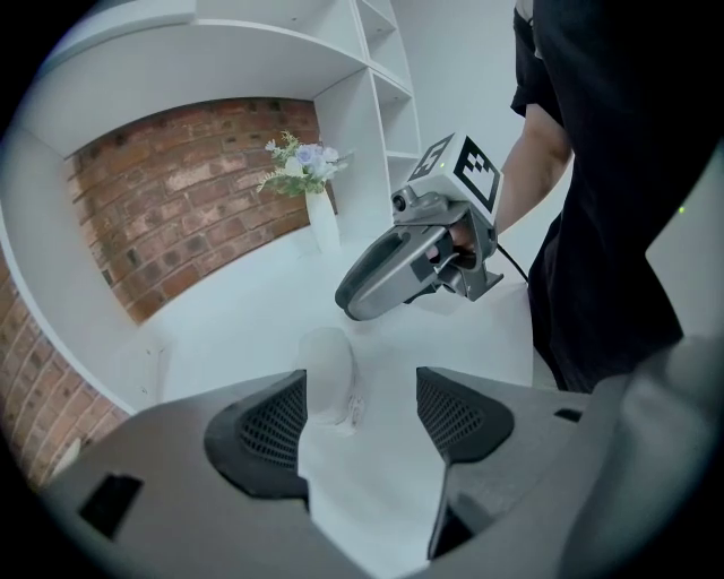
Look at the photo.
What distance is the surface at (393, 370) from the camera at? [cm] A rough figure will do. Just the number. 19
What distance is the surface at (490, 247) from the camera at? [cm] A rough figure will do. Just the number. 13
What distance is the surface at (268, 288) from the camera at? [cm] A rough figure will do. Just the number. 40
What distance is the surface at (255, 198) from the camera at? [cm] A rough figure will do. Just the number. 44
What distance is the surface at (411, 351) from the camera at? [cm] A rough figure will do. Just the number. 20
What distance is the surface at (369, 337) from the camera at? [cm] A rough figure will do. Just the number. 23
